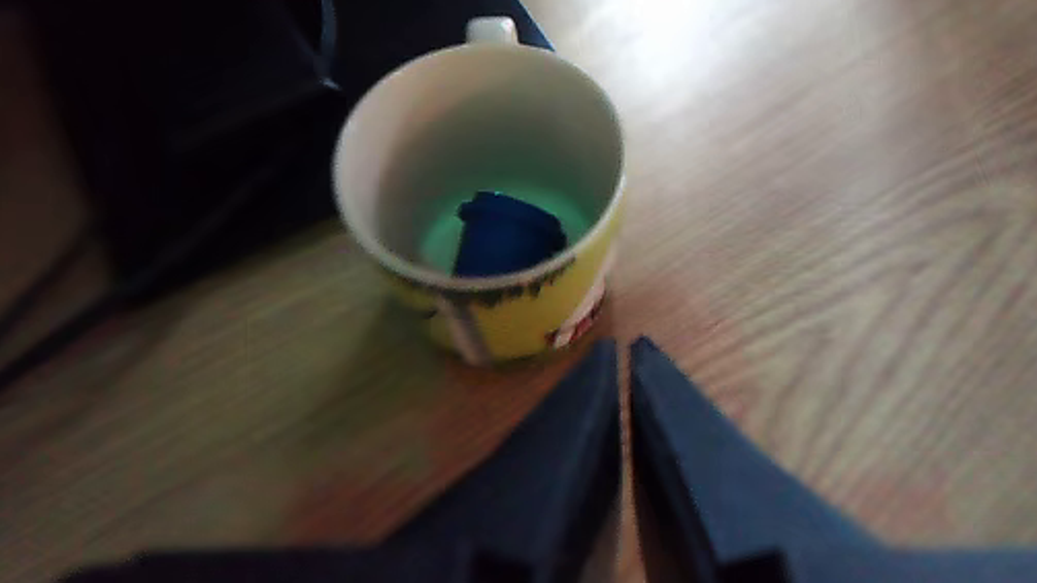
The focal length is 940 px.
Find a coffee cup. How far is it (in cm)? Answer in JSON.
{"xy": [479, 198], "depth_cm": 30.4}
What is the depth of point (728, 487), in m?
0.09
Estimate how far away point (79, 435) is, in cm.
30.1
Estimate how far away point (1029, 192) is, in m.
0.33
